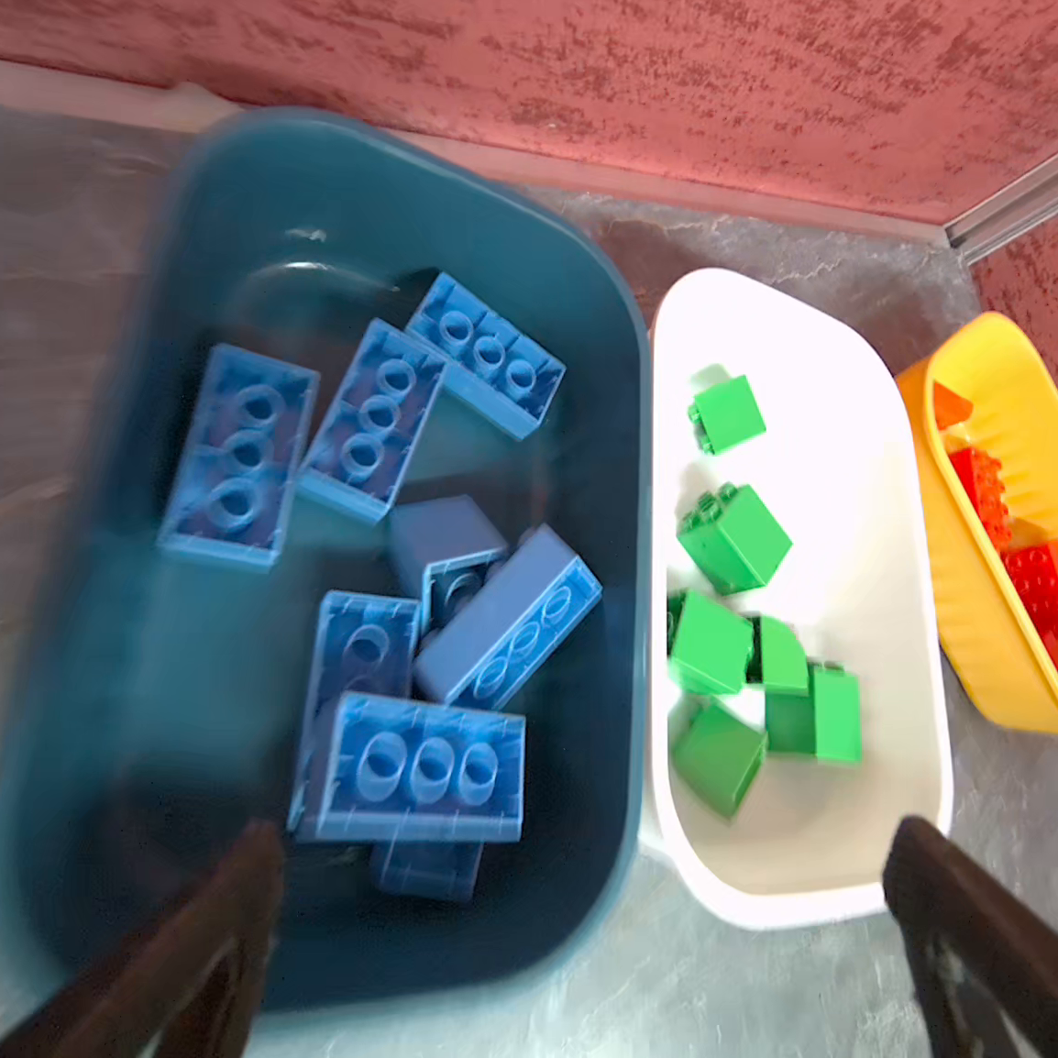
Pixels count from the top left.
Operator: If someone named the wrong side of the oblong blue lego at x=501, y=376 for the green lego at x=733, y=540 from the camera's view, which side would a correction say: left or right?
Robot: right
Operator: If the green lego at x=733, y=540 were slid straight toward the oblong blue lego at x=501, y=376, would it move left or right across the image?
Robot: left
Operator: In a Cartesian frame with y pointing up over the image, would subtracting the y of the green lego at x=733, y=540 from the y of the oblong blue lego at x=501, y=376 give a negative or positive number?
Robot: positive
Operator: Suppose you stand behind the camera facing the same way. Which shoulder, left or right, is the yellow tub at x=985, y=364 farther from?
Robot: left
